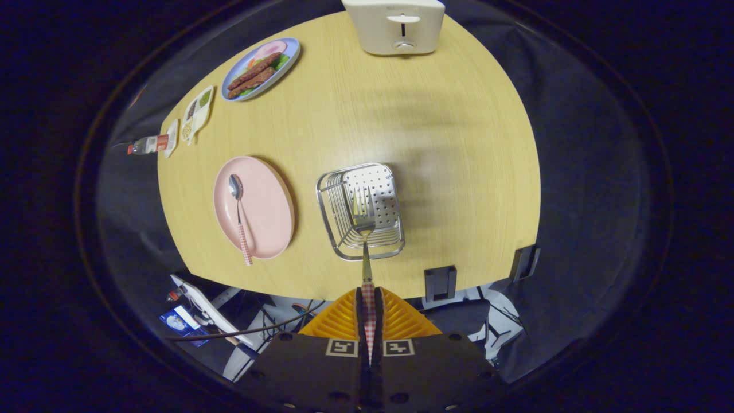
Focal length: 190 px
From where the picture was taken, the spot at pixel x=242, y=316 is about 908 mm away.
The distance between the camera and the pink plate at x=266, y=206 comes out to 294 mm.
Of the spot at pixel x=489, y=307 and the table at x=459, y=143, the camera is farther from the spot at pixel x=489, y=307.
distance from the spot at pixel x=392, y=155 to the pink plate at x=266, y=206 is roughly 237 mm
The estimated depth of the spot at pixel x=447, y=273 from the camera is 281 mm.
The depth of the spot at pixel x=369, y=174 is 255 mm.
In the comparison between the spot at pixel x=392, y=155 and the spot at pixel x=465, y=286, the closer to the camera is the spot at pixel x=392, y=155.
